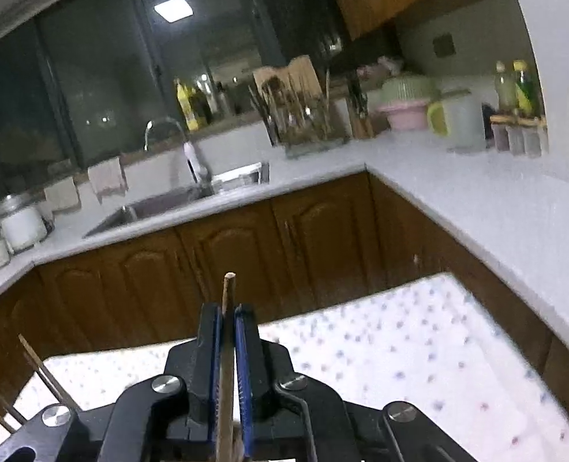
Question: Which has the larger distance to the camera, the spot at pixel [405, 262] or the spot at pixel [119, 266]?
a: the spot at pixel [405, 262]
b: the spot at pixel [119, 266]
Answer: b: the spot at pixel [119, 266]

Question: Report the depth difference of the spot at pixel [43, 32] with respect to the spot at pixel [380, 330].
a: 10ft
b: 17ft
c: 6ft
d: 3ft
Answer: d: 3ft

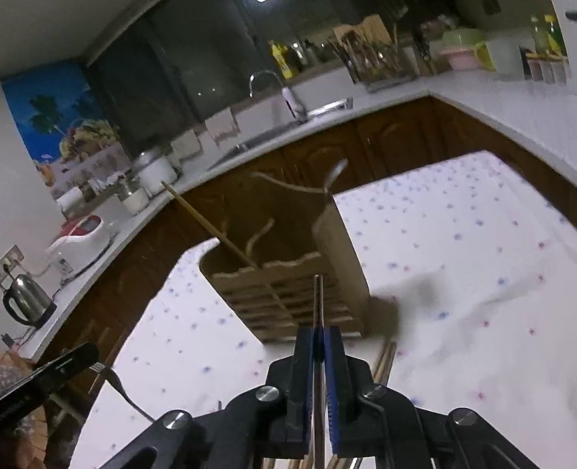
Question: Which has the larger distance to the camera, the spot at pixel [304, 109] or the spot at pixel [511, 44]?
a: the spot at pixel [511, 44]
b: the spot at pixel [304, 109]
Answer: b: the spot at pixel [304, 109]

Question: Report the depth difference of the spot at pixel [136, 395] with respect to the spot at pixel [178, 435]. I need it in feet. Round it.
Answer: 1ft

